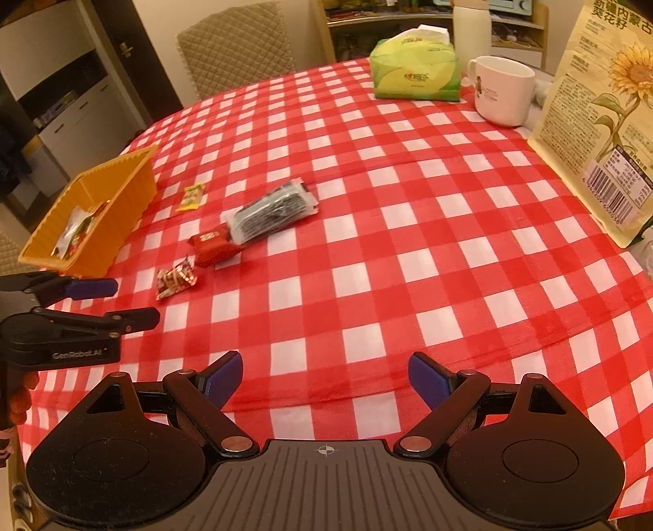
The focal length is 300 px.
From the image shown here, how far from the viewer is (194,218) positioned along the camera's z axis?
0.326 metres

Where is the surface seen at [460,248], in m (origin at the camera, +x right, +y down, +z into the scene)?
(0.111, -0.028, 0.235)

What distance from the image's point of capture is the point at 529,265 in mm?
212

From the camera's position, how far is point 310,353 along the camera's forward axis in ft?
0.698

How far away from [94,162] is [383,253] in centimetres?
272.7

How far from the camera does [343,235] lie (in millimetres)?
267

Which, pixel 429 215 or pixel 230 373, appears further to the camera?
pixel 429 215

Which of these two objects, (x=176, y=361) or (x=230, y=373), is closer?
(x=230, y=373)

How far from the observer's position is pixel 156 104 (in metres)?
2.447

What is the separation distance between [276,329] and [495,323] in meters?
0.163

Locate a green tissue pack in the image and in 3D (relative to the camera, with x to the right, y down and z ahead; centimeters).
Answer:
[416, 72], at (12.7, -29.6, 34.2)

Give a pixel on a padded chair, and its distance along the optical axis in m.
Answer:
(237, 45), 0.876 m

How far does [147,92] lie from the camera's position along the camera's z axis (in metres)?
2.308

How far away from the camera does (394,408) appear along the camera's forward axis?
0.179 m

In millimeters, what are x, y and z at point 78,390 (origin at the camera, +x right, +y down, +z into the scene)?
(-268, 117, 233)

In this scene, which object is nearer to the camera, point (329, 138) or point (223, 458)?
point (223, 458)

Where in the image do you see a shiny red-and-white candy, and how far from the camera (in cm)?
(176, 279), 26.6 cm

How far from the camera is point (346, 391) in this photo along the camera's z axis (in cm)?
19.2

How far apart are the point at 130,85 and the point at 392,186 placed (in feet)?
11.031

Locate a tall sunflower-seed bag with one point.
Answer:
(604, 123)

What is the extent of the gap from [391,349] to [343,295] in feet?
0.191

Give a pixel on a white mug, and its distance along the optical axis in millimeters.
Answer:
(504, 90), 273 millimeters

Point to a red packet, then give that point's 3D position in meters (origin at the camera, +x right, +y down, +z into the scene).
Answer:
(212, 245), at (-0.102, -0.033, 0.259)
